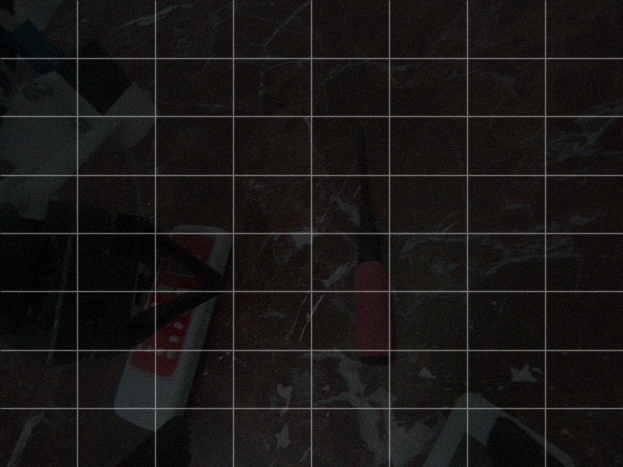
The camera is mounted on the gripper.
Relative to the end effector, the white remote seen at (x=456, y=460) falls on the right.
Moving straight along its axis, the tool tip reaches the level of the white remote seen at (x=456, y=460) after 31 millimeters.
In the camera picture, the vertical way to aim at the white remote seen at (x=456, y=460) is down.
